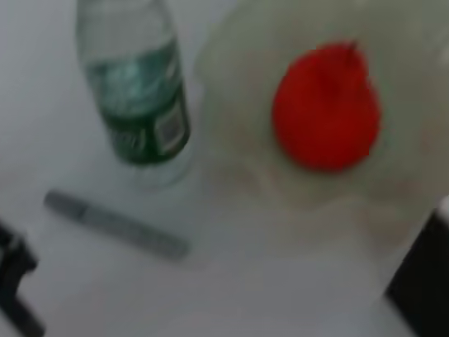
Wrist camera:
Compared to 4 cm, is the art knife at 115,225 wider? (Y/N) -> N
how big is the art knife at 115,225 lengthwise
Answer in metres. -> ~0.113 m
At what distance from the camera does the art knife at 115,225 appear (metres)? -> ~0.371 m
